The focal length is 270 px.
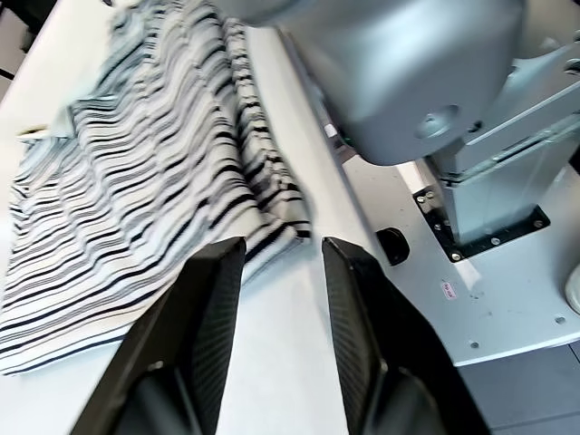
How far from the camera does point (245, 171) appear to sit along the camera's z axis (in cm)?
17.3

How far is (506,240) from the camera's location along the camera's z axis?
0.576 meters

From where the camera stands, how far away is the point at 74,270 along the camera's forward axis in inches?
9.78

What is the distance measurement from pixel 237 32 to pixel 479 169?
222 millimetres

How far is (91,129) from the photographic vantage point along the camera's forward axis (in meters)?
0.304

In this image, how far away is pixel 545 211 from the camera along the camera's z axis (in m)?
0.564

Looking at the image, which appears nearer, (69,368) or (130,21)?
(69,368)

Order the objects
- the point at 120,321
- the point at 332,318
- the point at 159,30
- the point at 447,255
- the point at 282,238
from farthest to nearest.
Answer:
the point at 447,255 > the point at 159,30 > the point at 120,321 > the point at 282,238 > the point at 332,318

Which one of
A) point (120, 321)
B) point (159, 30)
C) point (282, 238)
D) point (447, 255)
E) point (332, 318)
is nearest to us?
point (332, 318)

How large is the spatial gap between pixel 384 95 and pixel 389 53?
0.018 meters

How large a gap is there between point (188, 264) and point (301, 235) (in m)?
0.079

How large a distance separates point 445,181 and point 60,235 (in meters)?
0.380

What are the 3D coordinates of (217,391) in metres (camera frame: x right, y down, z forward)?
(-0.019, 0.041, 0.070)

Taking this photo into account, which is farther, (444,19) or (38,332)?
(38,332)

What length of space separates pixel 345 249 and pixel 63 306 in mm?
273

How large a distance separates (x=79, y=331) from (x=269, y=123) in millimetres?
215

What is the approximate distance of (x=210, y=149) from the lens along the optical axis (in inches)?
7.52

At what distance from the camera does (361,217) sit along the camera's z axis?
0.137 metres

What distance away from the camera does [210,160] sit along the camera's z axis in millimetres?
188

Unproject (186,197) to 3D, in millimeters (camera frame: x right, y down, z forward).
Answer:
(-74, -25, 194)

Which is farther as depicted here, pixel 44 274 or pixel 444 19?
pixel 44 274

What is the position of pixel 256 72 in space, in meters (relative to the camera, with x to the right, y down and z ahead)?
(-0.025, -0.112, 0.192)

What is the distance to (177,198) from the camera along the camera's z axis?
0.203 m
